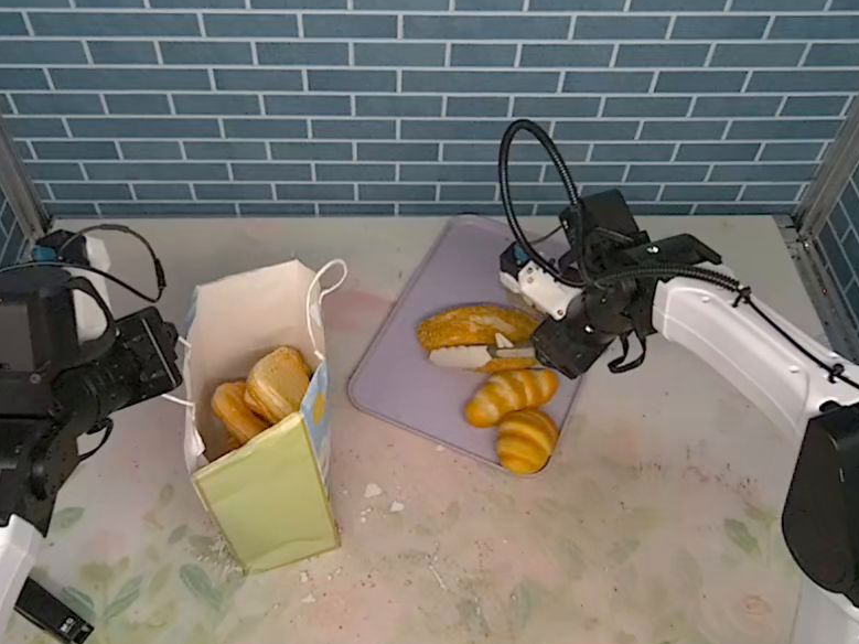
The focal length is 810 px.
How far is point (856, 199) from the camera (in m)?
1.183
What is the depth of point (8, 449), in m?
0.477
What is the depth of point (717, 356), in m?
0.622
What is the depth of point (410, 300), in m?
1.146
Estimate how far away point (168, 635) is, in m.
0.852
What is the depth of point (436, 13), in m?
1.024
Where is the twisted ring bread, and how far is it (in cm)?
(234, 418), 83.4 cm
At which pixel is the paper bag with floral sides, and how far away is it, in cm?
(255, 362), 85.1 cm
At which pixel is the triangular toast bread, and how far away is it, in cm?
(275, 388), 82.3 cm
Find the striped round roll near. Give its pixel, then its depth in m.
(526, 438), 0.951 m
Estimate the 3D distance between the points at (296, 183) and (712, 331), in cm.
75.1
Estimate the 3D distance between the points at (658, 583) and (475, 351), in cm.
33.0
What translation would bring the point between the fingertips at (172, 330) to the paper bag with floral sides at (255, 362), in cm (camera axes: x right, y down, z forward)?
5.6, 3.9, 11.3
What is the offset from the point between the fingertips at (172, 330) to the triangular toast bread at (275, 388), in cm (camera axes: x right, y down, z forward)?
8.1, 6.3, 8.5
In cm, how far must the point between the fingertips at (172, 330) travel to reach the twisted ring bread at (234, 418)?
14.0
